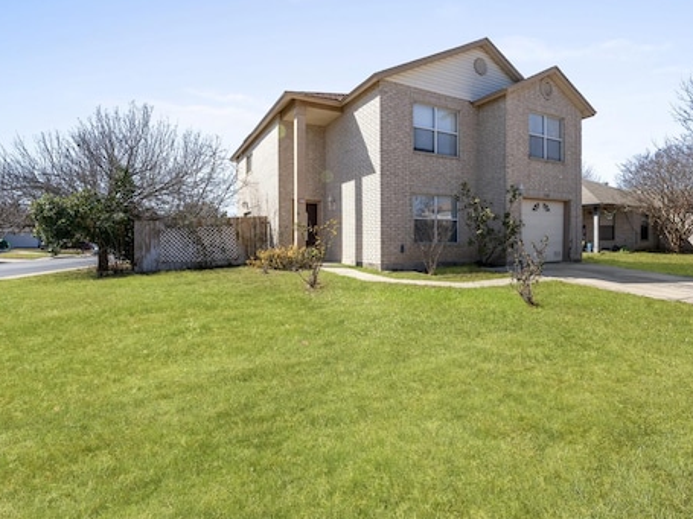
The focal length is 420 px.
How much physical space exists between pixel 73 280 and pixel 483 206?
44.1 ft

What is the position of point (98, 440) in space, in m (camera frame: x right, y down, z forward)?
(-2.10, 1.55, 4.05)

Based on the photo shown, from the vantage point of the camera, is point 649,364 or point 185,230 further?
point 185,230

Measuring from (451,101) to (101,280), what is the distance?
12.6m

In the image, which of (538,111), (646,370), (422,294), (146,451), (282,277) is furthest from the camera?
(538,111)

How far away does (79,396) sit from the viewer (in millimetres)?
5071

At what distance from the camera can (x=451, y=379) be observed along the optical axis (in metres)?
4.72

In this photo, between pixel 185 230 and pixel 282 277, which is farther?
pixel 185 230

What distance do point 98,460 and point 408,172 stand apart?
11.1 m

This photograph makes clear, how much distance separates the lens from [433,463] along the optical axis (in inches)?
127

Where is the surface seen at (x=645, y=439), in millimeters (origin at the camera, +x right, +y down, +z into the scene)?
(2485, 1490, 3313)

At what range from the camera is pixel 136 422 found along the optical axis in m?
4.32

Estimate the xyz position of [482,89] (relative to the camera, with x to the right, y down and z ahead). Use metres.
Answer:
(4.90, -6.14, 14.32)

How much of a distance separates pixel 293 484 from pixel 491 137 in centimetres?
1325

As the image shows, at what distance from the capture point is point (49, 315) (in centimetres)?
889

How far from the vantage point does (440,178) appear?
45.0 feet

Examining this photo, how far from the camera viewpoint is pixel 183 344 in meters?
6.58

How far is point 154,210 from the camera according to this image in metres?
17.5

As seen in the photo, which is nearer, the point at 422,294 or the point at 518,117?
the point at 422,294

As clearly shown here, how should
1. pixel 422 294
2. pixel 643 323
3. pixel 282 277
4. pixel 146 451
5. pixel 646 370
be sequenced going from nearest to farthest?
pixel 146 451 < pixel 646 370 < pixel 643 323 < pixel 422 294 < pixel 282 277

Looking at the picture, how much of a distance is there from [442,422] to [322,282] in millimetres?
6893

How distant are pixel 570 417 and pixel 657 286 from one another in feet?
25.8

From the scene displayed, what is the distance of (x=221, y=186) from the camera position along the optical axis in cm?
2084
